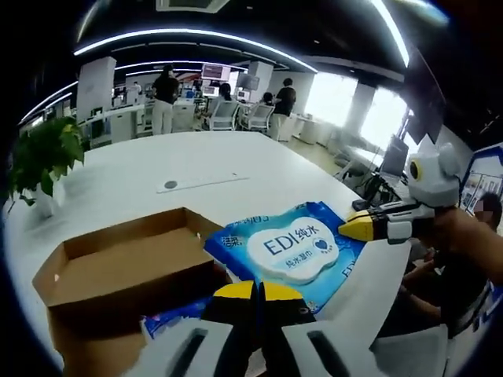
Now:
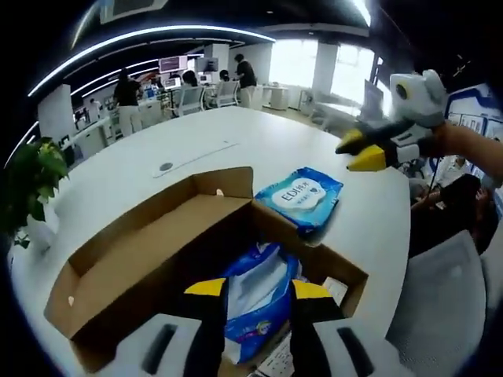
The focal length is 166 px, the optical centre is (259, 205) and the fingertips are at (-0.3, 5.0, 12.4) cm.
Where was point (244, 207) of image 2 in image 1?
[206, 263]
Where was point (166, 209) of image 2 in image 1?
[155, 231]
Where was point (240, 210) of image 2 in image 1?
[203, 265]
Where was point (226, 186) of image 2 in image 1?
[203, 234]
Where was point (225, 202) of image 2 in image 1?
[198, 249]
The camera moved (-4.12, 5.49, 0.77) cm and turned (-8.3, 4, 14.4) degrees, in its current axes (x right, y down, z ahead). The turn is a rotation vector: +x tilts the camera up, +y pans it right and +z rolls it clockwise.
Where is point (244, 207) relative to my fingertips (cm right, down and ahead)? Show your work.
Same point in image 1: (206, 263)
Lens distortion: too large to triangulate
Depth: about 18.2 cm
Right of the camera = (x - centre x) * depth / focal length = (244 - 259) * 18.2 / 166 = -1.6 cm
Down from the camera = (y - centre y) * depth / focal length = (207 - 205) * 18.2 / 166 = 0.2 cm
From the fingertips = (right, down, depth) - fingertips = (-1.6, 0.2, 18.2) - (-0.3, 5.0, 12.4) = (-1.3, -4.8, 5.8) cm
Is that point where the fingertips would close? no
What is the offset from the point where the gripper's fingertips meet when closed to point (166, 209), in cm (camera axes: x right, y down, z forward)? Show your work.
Same point in image 1: (155, 231)
Lens distortion: too large to triangulate
Depth: about 25.1 cm
Right of the camera: about -15.9 cm
Down from the camera: about 0.7 cm
From the fingertips = (right, down, depth) - fingertips = (-15.9, 0.7, 25.1) - (-0.3, 5.0, 12.4) = (-15.6, -4.3, 12.7) cm
Is that point where the fingertips would close? no
